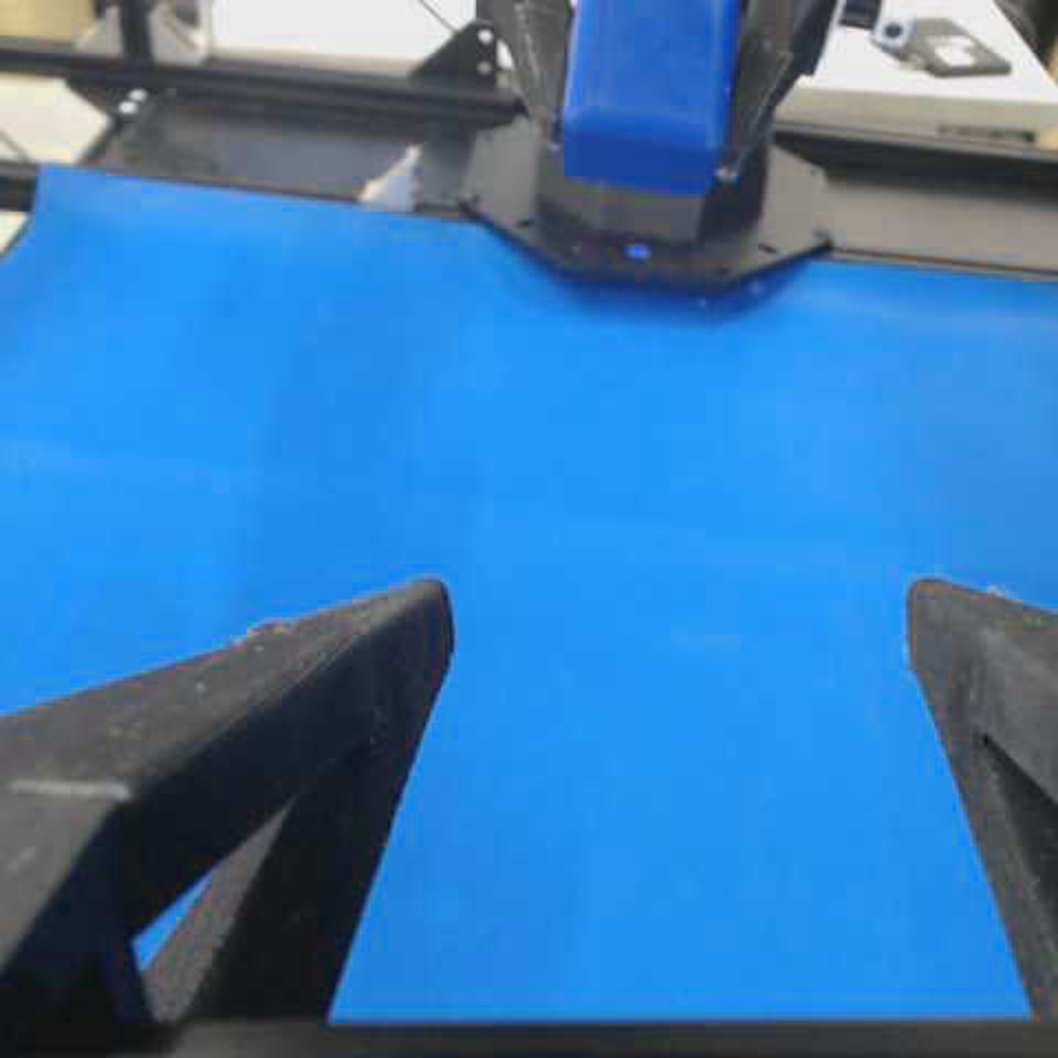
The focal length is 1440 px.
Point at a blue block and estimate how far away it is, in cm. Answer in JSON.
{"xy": [649, 65], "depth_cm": 34.1}
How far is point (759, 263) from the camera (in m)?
0.76
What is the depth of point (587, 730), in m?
0.50
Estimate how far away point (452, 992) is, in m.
0.41
